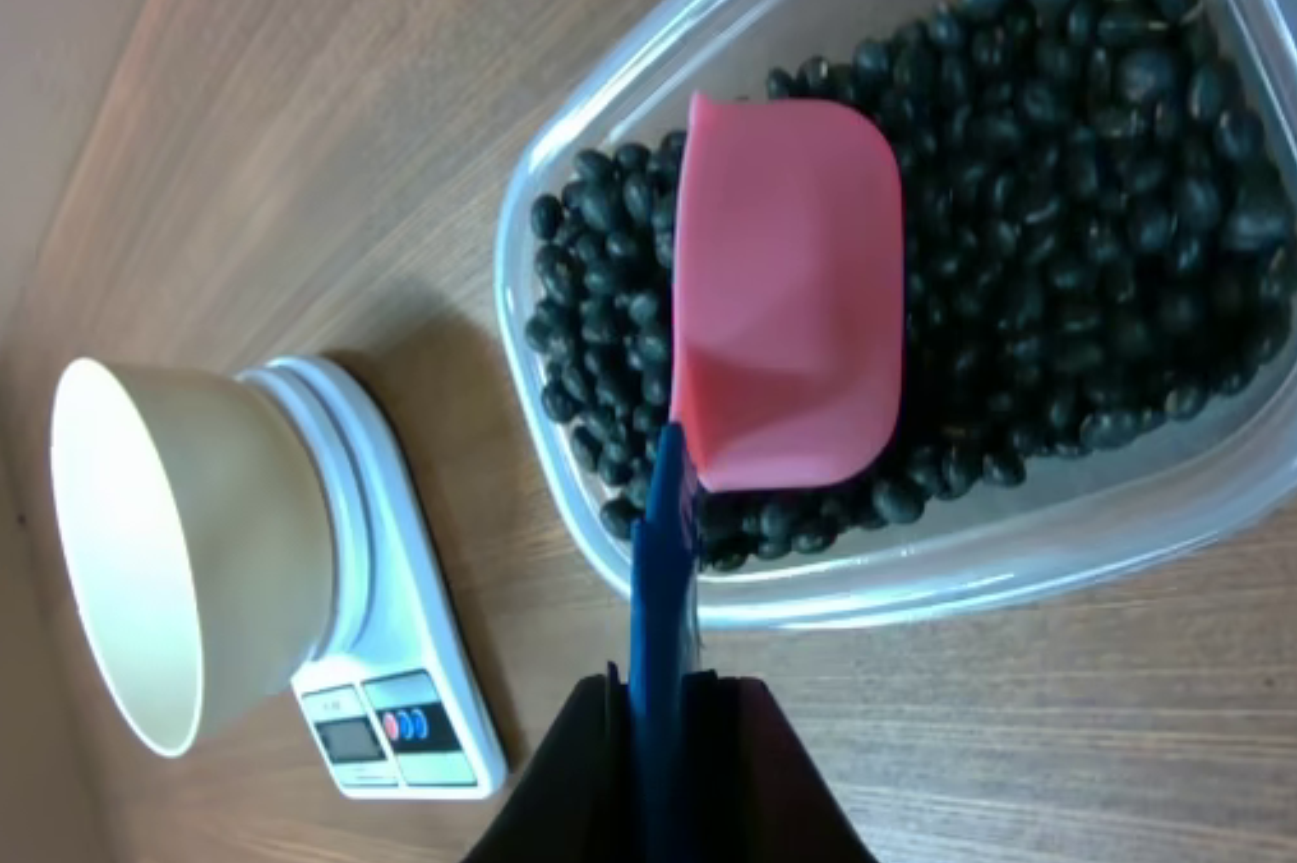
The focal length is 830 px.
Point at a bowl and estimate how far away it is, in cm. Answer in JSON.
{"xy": [1109, 514], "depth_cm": 12.3}
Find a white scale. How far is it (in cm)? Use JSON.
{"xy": [389, 695], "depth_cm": 37.5}
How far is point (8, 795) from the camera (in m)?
0.869
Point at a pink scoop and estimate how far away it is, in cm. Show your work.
Pixel: (785, 394)
Edges: (784, 485), (792, 99)
Span in pixels = √((792 - 784)² + (485 - 99)²) = 386 px
True span ≈ 6.4 cm
Depth = focal length · true span / span in pixels = 830 · 6.4 / 386 = 13.8 cm
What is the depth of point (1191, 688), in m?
0.181
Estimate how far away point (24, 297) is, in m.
0.774
